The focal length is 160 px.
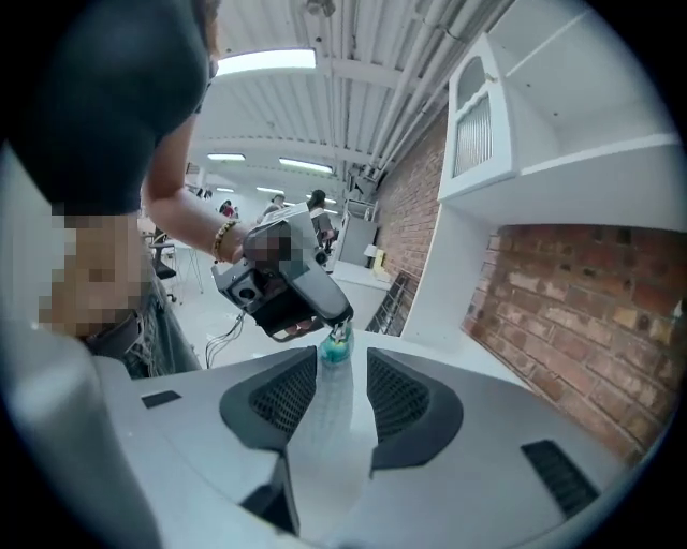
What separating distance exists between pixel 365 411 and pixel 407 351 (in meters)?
0.295

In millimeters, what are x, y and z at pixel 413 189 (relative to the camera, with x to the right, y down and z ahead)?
(757, -882, 1547)

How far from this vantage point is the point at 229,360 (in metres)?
1.084

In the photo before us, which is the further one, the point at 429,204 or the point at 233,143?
the point at 233,143

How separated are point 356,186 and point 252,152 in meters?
2.731

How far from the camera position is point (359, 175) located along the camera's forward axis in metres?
3.636

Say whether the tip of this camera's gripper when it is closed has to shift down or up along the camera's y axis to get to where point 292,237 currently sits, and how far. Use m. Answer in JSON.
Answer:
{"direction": "up", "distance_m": 0.089}

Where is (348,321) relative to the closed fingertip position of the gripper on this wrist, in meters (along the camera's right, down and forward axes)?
(0.011, -0.013, 0.018)

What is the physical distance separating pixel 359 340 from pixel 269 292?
406 mm

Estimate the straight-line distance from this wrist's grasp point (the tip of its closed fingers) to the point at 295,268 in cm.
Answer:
7.1

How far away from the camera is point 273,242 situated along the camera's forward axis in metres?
0.170

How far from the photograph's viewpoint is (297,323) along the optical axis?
154 mm

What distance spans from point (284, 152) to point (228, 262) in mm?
3984

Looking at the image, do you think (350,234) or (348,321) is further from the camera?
(350,234)

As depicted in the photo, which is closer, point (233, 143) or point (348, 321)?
point (348, 321)

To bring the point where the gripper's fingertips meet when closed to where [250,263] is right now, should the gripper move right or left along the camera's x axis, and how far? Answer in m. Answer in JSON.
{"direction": "left", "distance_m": 0.096}

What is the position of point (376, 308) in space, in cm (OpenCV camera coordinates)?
(30.2, 34.1, 144.4)

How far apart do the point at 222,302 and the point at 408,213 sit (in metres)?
2.516

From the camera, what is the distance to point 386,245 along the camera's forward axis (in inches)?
84.28

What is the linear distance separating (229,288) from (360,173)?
4.288 metres

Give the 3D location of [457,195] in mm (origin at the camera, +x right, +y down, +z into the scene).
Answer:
(333, -220, 387)

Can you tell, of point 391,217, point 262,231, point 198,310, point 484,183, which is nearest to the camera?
point 262,231

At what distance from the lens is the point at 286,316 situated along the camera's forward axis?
6.44 inches

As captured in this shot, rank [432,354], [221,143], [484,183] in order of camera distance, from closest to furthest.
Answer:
1. [484,183]
2. [432,354]
3. [221,143]

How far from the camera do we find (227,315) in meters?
1.627

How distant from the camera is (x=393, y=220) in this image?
6.804ft

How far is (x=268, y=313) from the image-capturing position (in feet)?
0.563
